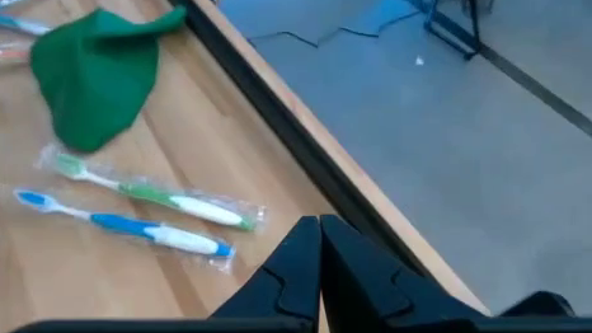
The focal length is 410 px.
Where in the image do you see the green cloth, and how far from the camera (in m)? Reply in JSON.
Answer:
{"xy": [102, 74], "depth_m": 0.373}

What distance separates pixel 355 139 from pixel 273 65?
50.1 cm

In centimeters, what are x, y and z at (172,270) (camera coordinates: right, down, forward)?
(-9.4, 7.8, 30.8)

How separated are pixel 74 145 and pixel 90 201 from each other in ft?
0.205

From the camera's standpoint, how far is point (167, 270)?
1.011 ft

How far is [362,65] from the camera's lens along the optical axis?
1.728m

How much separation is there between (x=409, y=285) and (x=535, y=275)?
1.382 meters

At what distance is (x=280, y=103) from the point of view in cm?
38.9

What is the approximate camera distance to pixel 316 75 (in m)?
1.690

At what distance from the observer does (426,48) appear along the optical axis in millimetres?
1796

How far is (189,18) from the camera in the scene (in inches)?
18.41

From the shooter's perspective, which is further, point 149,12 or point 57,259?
point 149,12

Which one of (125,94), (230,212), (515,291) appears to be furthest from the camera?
(515,291)

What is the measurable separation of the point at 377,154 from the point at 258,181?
1.156m

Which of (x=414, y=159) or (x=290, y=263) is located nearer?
(x=290, y=263)

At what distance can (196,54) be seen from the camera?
44.7 cm

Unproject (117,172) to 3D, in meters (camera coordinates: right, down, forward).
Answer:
(-0.157, 0.005, 0.356)

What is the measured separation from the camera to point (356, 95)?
162.6 centimetres
